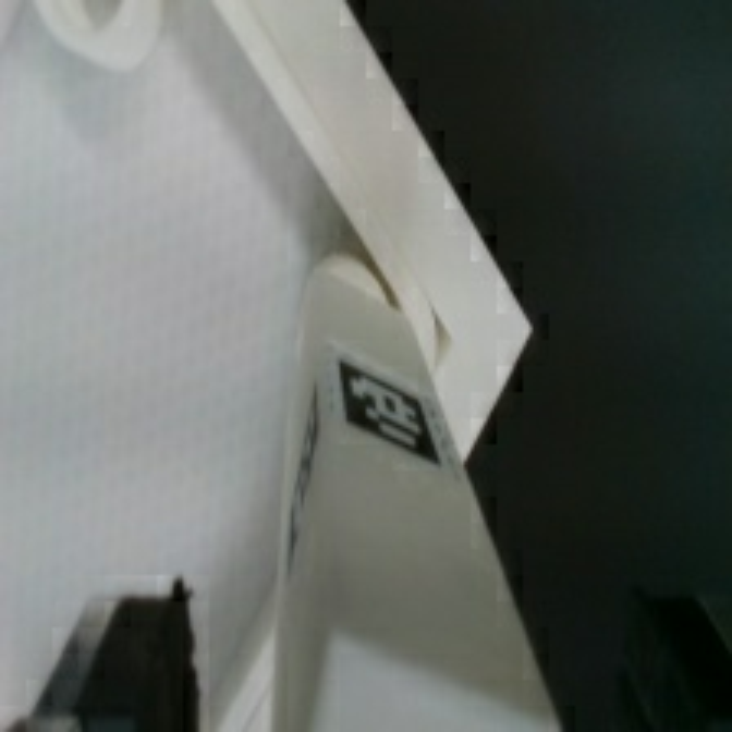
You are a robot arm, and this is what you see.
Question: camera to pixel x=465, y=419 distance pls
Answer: roughly 177 millimeters

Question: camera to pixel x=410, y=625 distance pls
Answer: roughly 66 millimeters

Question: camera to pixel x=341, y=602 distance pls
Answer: roughly 64 millimeters

